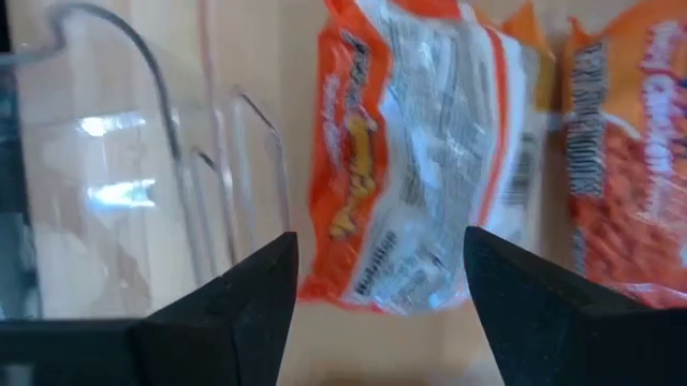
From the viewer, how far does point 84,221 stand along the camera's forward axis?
0.217 meters

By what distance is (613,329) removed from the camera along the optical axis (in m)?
0.054

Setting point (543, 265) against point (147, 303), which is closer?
point (543, 265)

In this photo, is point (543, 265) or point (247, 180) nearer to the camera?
point (543, 265)

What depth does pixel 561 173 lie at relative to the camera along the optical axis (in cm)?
17.0

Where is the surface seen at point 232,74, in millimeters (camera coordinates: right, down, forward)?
(-61, -67, 194)

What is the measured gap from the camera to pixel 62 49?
0.690 feet

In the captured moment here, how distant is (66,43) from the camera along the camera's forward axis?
0.210 metres

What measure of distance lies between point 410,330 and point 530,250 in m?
0.076

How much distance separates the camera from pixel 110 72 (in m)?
0.206

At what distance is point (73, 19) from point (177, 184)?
0.119 m

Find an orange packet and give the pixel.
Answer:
(419, 161)

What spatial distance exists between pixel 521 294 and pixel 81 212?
0.248 m

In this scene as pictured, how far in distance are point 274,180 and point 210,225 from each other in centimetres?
4.7

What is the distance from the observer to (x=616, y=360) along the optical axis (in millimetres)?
53

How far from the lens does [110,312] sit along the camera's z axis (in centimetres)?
22.0

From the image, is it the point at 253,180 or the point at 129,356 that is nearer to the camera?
the point at 129,356

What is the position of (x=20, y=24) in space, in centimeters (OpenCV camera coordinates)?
(-19.8, -10.5, 21.4)
